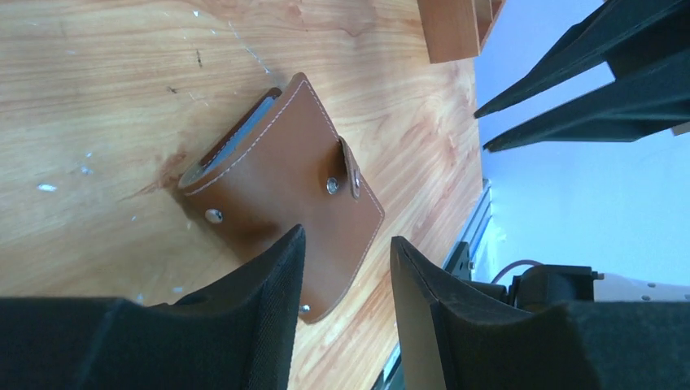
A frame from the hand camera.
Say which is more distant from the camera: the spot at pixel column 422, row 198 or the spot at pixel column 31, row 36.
The spot at pixel column 422, row 198.

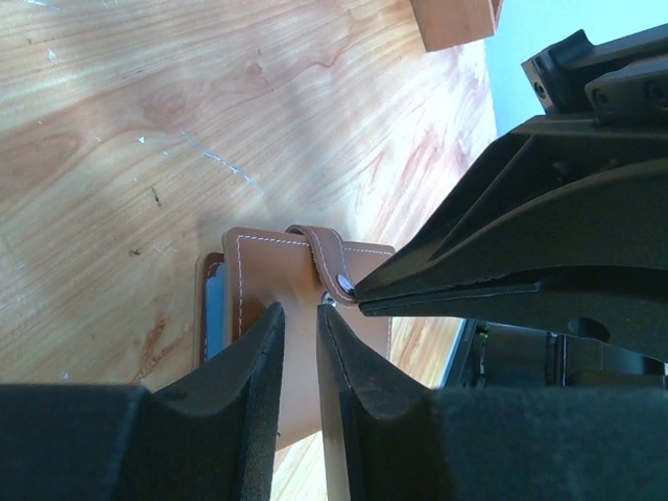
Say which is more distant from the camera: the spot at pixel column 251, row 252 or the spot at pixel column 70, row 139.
The spot at pixel column 251, row 252.

